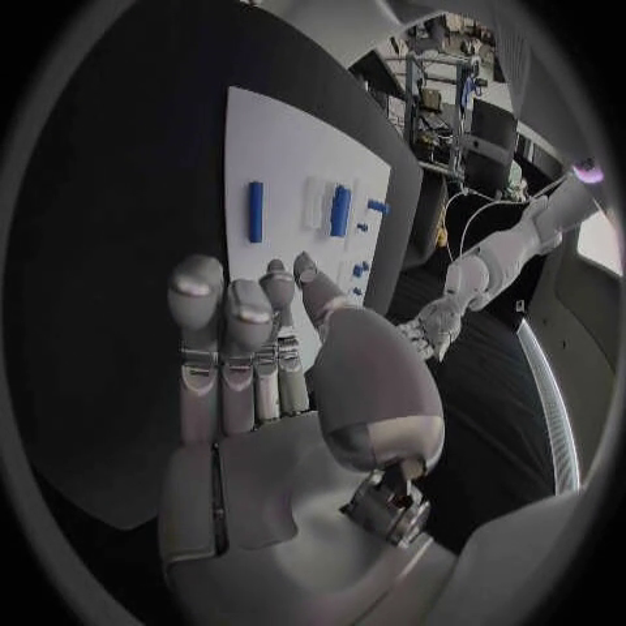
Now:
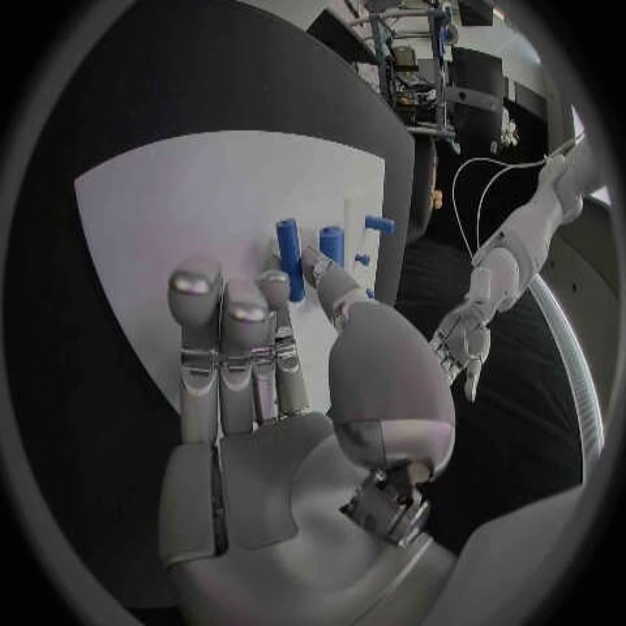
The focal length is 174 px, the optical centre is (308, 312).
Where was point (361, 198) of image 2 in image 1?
[367, 185]
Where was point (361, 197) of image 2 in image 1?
[367, 184]
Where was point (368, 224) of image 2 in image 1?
[370, 206]
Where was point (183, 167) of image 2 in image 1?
[279, 111]
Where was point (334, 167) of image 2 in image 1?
[351, 154]
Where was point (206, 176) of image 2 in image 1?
[287, 122]
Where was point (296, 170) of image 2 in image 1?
[329, 144]
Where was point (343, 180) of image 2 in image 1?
[356, 165]
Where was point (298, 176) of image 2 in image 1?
[329, 148]
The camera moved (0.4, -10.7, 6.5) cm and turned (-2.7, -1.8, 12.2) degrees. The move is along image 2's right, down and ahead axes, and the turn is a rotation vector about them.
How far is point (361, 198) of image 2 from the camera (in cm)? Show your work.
Match in image 1: (367, 185)
Lens distortion: too large to triangulate
Depth by eye ≈ 22.2 cm
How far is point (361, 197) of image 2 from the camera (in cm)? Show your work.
Match in image 1: (367, 184)
Lens distortion: too large to triangulate
Depth by eye ≈ 22.1 cm
